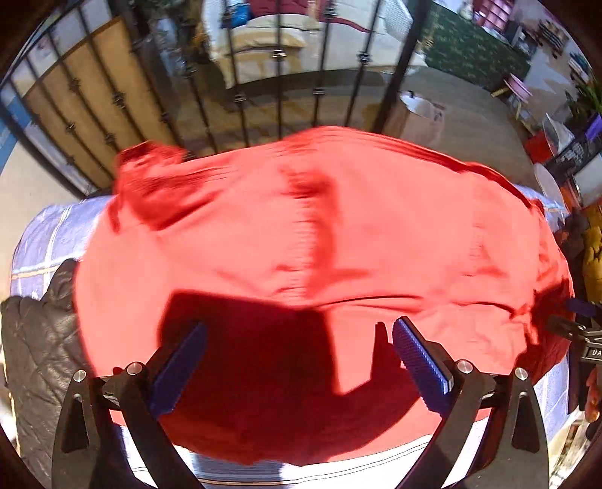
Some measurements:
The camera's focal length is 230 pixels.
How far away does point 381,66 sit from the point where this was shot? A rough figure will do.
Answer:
around 32 inches
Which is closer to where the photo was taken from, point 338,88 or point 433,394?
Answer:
point 433,394
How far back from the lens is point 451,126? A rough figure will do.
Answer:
around 40 inches
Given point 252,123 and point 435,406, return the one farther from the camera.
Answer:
point 252,123
